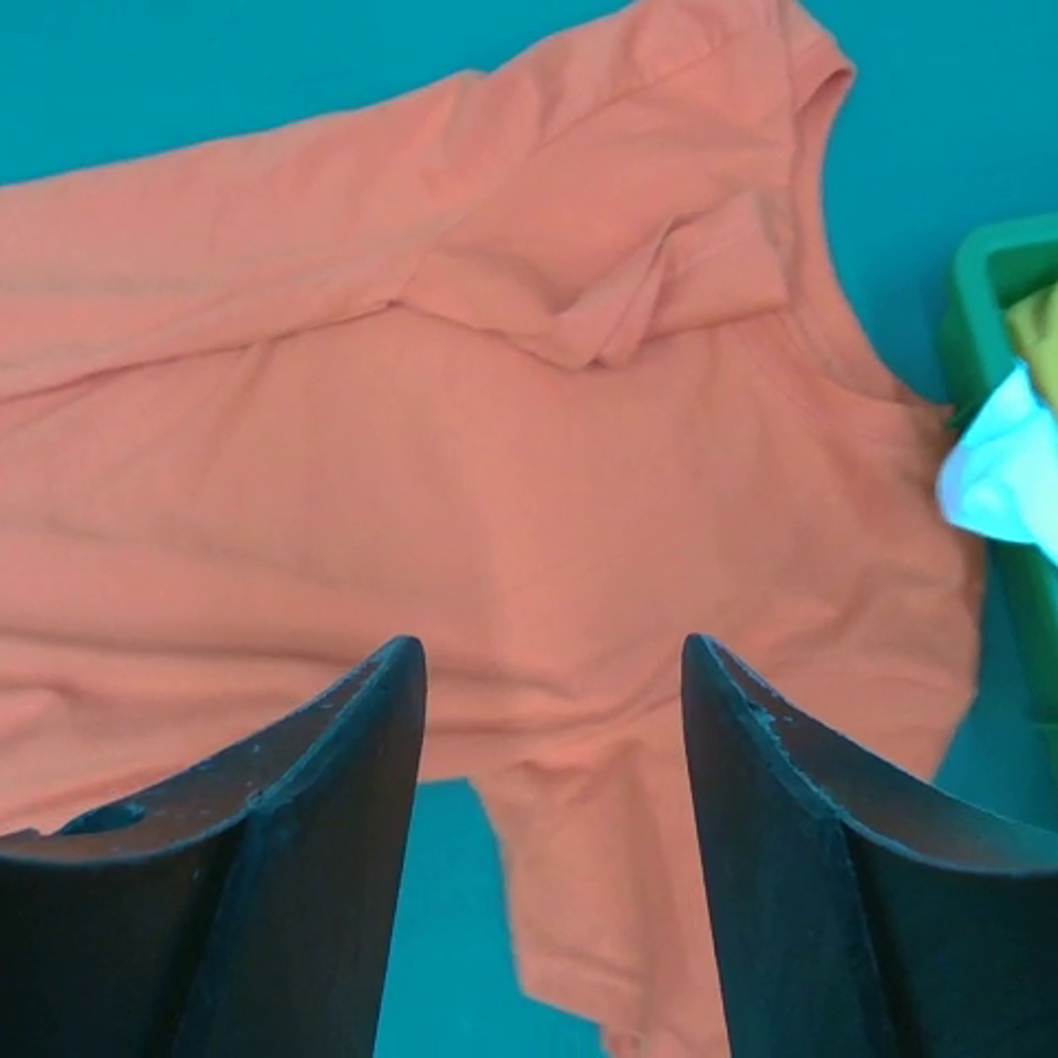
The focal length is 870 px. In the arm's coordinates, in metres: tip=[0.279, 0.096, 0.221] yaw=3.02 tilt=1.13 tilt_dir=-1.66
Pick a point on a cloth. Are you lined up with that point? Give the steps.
Cloth: pixel (488, 364)
Where the gripper would land if lowered vertically: (582, 715)
Gap right in the picture ≈ -0.041 m
Gap up in the picture ≈ 0.149 m
Picture right, in the arm's axes = (cos(yaw), sin(yaw)) = (cos(3.02), sin(3.02)) = (-0.993, 0.121)
Picture up, in the arm's axes = (-sin(yaw), cos(yaw)) = (-0.121, -0.993)
Move = gap right * picture right + gap up * picture up = -0.041 * (-0.993, 0.121) + 0.149 * (-0.121, -0.993) = (0.023, -0.153) m
Target = tip + move = (0.279, 0.096) + (0.023, -0.153) = (0.302, -0.057) m
Distance to move = sqrt(0.023^2 + (-0.153)^2) = 0.155 m
Lined up (within 0.02 m)? 0.155 >= 0.02, so no
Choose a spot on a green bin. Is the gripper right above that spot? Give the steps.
Green bin: pixel (1017, 258)
Where the gripper would land if lowered vertically: (582, 715)
Gap right in the picture ≈ 0.169 m
Gap up in the picture ≈ 0.170 m
Picture right, in the arm's axes = (cos(yaw), sin(yaw)) = (cos(3.02), sin(3.02)) = (-0.993, 0.121)
Picture up, in the arm's axes = (-sin(yaw), cos(yaw)) = (-0.121, -0.993)
Move = gap right * picture right + gap up * picture up = 0.169 * (-0.993, 0.121) + 0.170 * (-0.121, -0.993) = (-0.188, -0.148) m
Target = tip + move = (0.279, 0.096) + (-0.188, -0.148) = (0.091, -0.052) m
Distance to move = sqrt((-0.188)^2 + (-0.148)^2) = 0.239 m
Lined up (within 0.02 m)? 0.239 >= 0.02, so no
